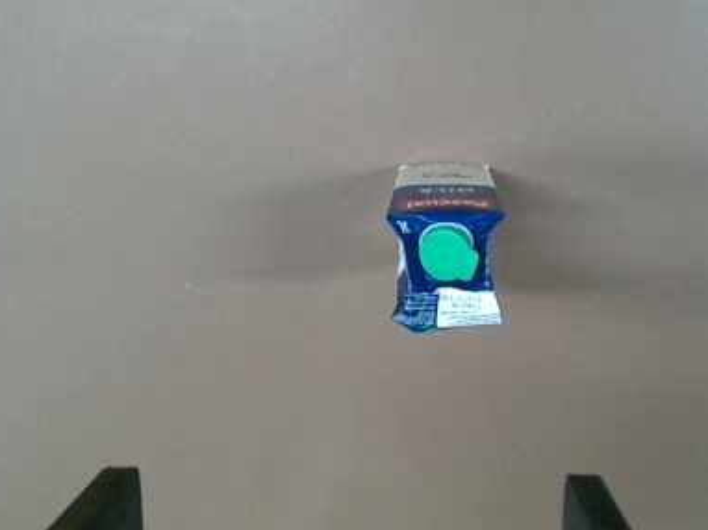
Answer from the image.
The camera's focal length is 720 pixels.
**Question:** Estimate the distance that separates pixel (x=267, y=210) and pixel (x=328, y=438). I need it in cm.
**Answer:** Approximately 22.6 cm.

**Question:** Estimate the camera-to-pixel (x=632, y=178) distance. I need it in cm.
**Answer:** Approximately 59.1 cm.

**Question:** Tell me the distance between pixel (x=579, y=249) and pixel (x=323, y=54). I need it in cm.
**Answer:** Approximately 27.3 cm.

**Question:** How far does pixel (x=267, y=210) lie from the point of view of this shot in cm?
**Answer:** Approximately 63.2 cm.

